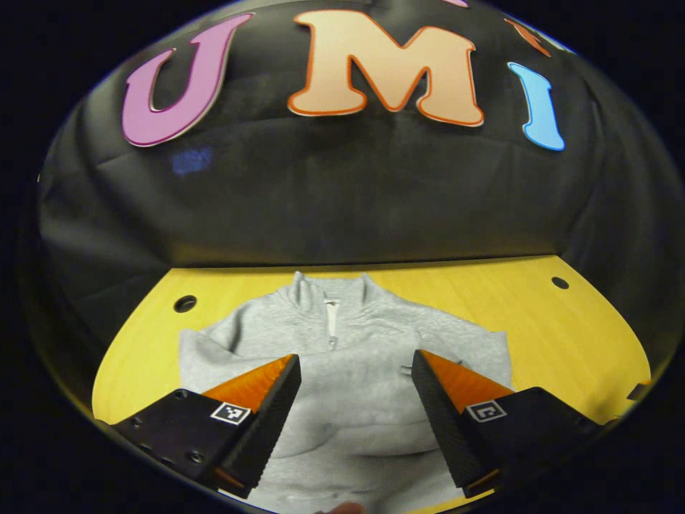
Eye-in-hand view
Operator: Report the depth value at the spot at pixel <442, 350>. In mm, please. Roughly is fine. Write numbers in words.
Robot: Two hundred sixty millimetres.
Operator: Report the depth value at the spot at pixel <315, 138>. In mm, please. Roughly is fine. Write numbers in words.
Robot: Three hundred twenty-nine millimetres.
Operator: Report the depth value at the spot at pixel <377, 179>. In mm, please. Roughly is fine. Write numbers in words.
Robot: Three hundred sixty-nine millimetres.
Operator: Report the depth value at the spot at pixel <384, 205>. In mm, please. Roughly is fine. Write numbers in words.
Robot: Three hundred ninety-two millimetres.
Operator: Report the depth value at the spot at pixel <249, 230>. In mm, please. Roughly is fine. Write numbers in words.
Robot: Four hundred twenty-seven millimetres.
